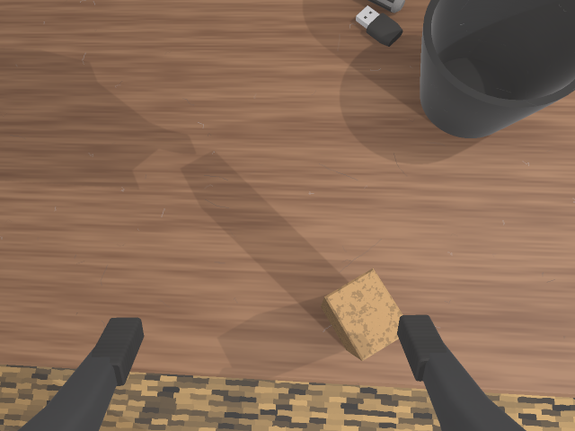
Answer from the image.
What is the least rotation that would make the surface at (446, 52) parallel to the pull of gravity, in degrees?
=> 13 deg
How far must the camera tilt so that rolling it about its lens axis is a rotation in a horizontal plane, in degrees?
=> 16 deg
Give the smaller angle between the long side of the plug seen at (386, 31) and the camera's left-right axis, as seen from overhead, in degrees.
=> 45 deg
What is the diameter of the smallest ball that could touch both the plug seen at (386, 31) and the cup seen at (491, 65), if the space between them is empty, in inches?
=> 1.1 in
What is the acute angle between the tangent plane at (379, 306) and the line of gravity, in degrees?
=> 90 deg
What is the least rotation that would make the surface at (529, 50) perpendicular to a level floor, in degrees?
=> 13 deg
